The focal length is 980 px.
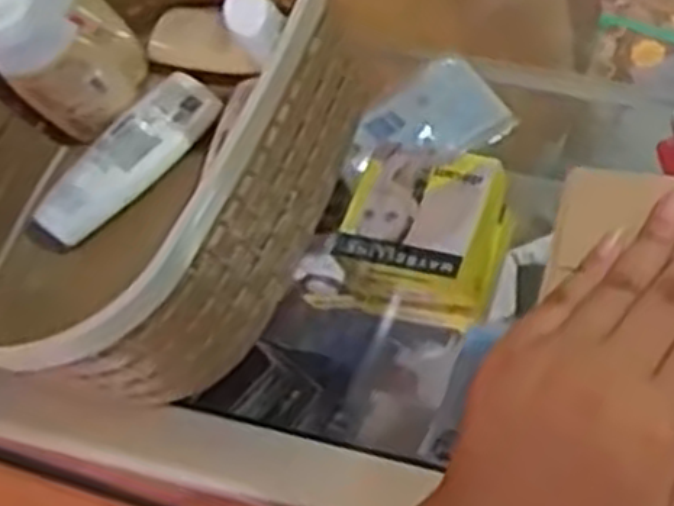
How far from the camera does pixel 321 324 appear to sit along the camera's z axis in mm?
798

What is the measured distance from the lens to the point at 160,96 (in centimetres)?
52.2

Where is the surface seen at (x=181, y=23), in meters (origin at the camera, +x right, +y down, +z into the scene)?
(-0.073, -0.118, 0.536)

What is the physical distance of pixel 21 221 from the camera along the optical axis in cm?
53.3

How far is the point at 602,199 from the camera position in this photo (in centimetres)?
35.5

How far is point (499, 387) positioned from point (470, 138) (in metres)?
0.432

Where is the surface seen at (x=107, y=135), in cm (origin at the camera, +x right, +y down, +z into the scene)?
(-10.2, -5.9, 52.6)

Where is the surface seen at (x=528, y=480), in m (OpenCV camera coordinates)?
(0.060, 0.070, 0.308)

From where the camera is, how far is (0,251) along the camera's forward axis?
52.9 cm

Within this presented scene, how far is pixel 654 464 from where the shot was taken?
29.1 cm

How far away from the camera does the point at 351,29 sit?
41.43 inches

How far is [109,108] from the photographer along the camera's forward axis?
1.726 feet

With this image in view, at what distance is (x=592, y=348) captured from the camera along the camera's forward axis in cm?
31.1

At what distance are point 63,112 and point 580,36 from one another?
0.949 metres
